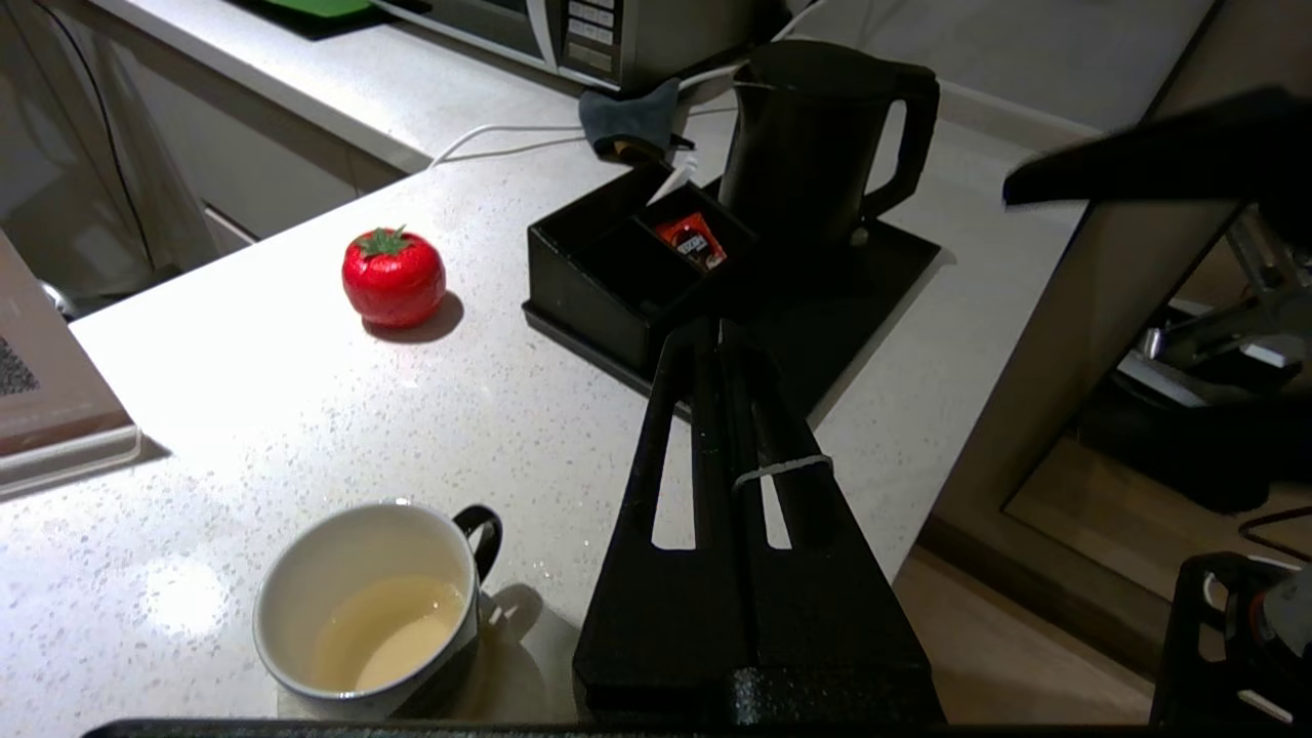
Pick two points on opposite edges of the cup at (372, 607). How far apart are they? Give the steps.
Physical size ~ 9.2 cm
Edges: (257, 600), (478, 615)
Size in pixels = sqrt((478 - 257)**2 + (615 - 600)**2) = 222 px
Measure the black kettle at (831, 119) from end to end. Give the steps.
Physical size ~ 16.1 cm
Edges: (816, 245), (841, 46)
Size in pixels = sqrt((841 - 816)**2 + (245 - 46)**2) = 201 px
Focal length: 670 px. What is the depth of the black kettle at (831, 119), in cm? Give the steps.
Distance = focal length * physical size / size in pixels = 670 * 16.1 / 201 = 53.7 cm
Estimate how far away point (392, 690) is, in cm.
26.7
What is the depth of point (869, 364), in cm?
56.3
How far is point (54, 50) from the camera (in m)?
1.255
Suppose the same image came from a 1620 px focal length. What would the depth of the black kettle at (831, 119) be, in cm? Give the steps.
Distance = focal length * physical size / size in pixels = 1620 * 16.1 / 201 = 129.8 cm
